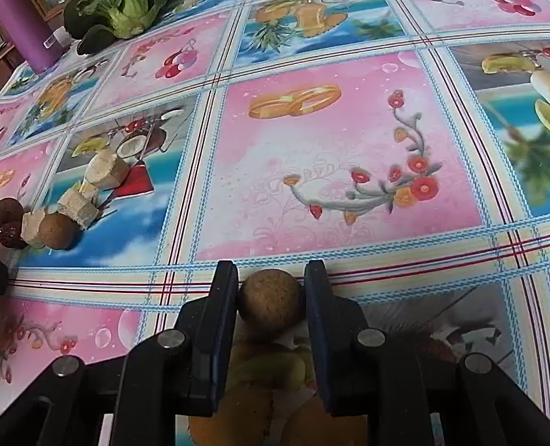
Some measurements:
How far is pixel (215,0) from where the picture was taken?
A. 19.8 cm B. 33.9 cm

B. 33.9 cm

What's the depth of pixel (13,347) in this frame?
A. 22.7 cm B. 15.3 cm

B. 15.3 cm

How much further from the camera does pixel (16,252) appear to be than pixel (61,320)?
A. 4.4 cm B. 2.4 cm C. 8.2 cm

A. 4.4 cm

Estimate the camera's range to pixel (25,290).
A. 17.6 cm B. 26.3 cm C. 11.7 cm D. 7.8 cm

A. 17.6 cm

the camera and pixel (478,50) less than 43 cm apart?
A. No B. Yes

B. Yes

Quick one: depth of pixel (332,160)?
A. 16.2 cm B. 8.9 cm

A. 16.2 cm

